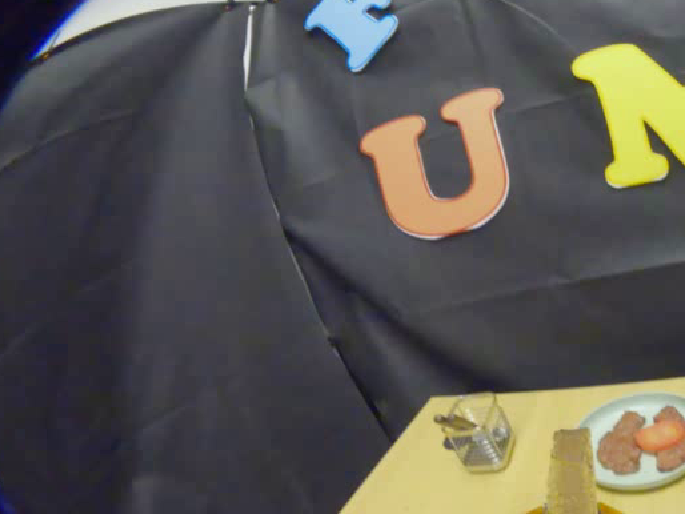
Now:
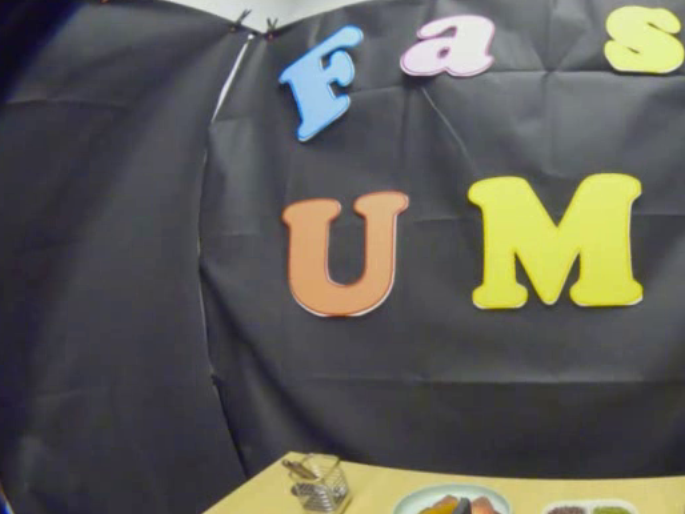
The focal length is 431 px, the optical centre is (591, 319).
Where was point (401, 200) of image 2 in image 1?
[494, 94]
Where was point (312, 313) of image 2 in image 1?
[424, 238]
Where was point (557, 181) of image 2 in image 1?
[671, 41]
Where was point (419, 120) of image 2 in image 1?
[486, 14]
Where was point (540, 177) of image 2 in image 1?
[650, 40]
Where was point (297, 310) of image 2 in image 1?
[406, 240]
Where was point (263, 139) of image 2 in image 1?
[310, 85]
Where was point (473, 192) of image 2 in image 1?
[578, 67]
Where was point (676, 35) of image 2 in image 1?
out of view
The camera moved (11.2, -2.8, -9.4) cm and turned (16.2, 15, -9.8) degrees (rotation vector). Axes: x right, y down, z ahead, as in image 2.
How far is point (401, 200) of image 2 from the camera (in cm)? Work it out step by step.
In image 1: (494, 94)
Lens distortion: too large to triangulate
Depth by eye ≈ 83.7 cm
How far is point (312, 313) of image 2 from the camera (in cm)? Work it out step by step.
In image 1: (424, 238)
Lens distortion: too large to triangulate
Depth by eye ≈ 82.8 cm
